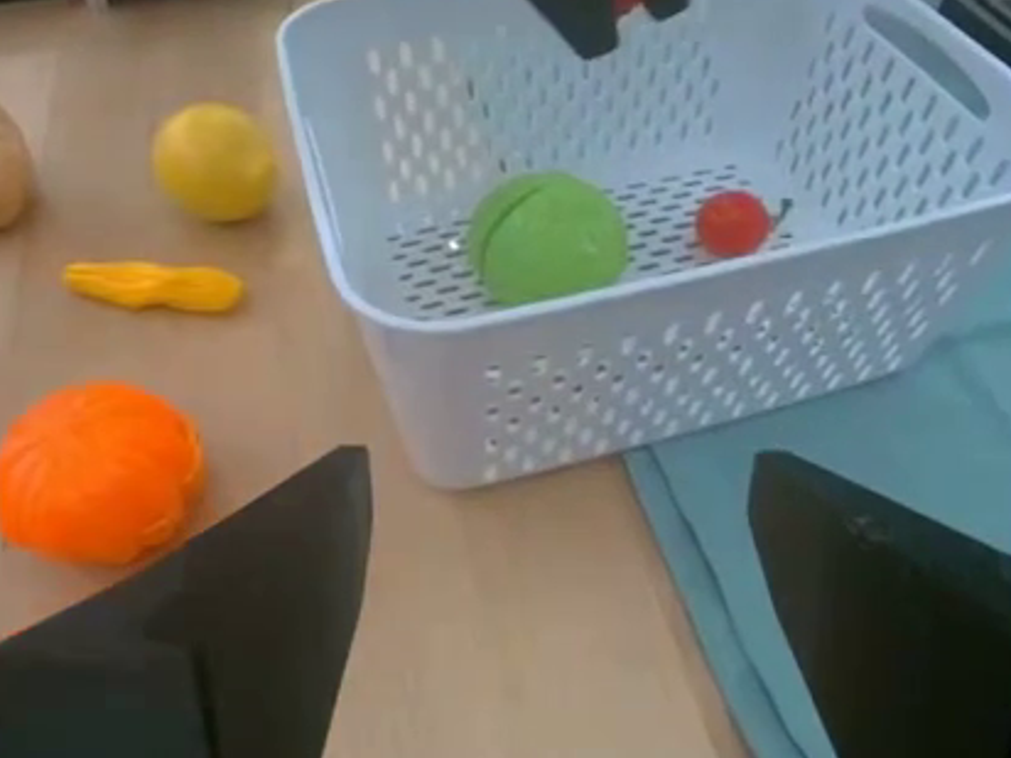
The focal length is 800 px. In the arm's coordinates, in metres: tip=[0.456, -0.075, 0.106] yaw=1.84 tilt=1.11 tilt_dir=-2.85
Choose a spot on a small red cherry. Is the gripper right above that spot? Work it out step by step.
Small red cherry: pixel (732, 224)
Going straight down, the gripper lands at: (553, 752)
Gap right in the image: about 0.069 m
Gap up in the image: about 0.166 m
Image right, in the arm's axes = (cos(yaw), sin(yaw)) = (cos(1.84), sin(1.84)) = (-0.266, 0.964)
Image up, in the arm's axes = (-sin(yaw), cos(yaw)) = (-0.964, -0.266)
Move = gap right * image right + gap up * image up = 0.069 * (-0.266, 0.964) + 0.166 * (-0.964, -0.266) = (-0.178, 0.022) m
Target = tip + move = (0.456, -0.075) + (-0.178, 0.022) = (0.278, -0.053) m
Length of the move = sqrt((-0.178)^2 + 0.022^2) = 0.179 m
Lined up (within 0.02 m)? 0.179 >= 0.02, so no
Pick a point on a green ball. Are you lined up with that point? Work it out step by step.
Green ball: pixel (548, 236)
Going straight down, the gripper lands at: (553, 752)
Gap right in the image: about 0.002 m
Gap up in the image: about 0.136 m
Image right, in the arm's axes = (cos(yaw), sin(yaw)) = (cos(1.84), sin(1.84)) = (-0.266, 0.964)
Image up, in the arm's axes = (-sin(yaw), cos(yaw)) = (-0.964, -0.266)
Move = gap right * image right + gap up * image up = 0.002 * (-0.266, 0.964) + 0.136 * (-0.964, -0.266) = (-0.132, -0.034) m
Target = tip + move = (0.456, -0.075) + (-0.132, -0.034) = (0.324, -0.109) m
Length of the move = sqrt((-0.132)^2 + (-0.034)^2) = 0.136 m
Lined up (within 0.02 m)? 0.136 >= 0.02, so no
